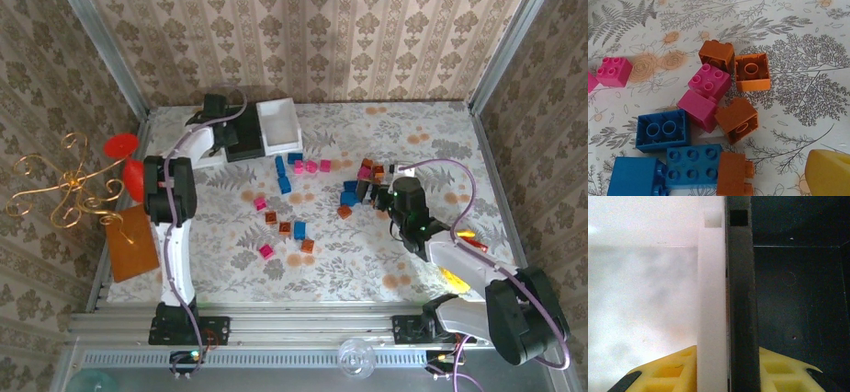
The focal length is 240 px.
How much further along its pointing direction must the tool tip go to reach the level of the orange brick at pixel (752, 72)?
15.1 cm
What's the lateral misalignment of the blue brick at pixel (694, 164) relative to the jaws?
right by 0.7 cm
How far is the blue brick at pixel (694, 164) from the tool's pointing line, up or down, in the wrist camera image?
down by 8.1 cm
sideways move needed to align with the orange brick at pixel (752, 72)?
right by 6.7 cm
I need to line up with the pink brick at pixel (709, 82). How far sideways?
right by 2.3 cm
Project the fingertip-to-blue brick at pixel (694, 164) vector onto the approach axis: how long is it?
7.9 cm
